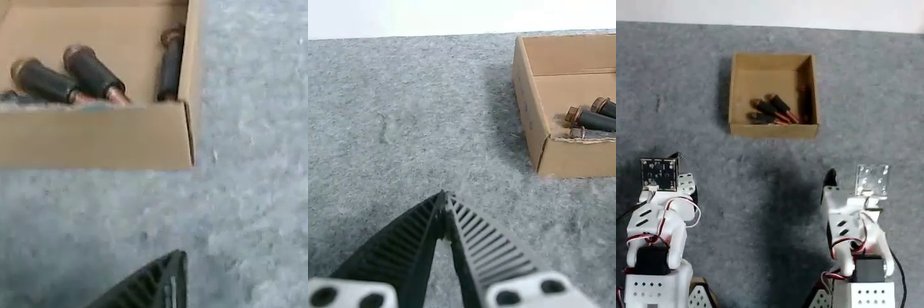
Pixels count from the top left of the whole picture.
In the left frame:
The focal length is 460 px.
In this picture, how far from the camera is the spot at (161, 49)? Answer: 30.5 centimeters
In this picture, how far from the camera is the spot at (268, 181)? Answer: 22.5 centimeters
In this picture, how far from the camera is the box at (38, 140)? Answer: 23.1 centimeters
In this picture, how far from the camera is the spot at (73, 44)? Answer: 29.2 centimeters
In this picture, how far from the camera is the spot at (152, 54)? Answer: 30.3 centimeters
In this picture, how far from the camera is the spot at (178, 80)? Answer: 26.2 centimeters
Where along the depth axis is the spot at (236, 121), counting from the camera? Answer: 25.6 centimeters
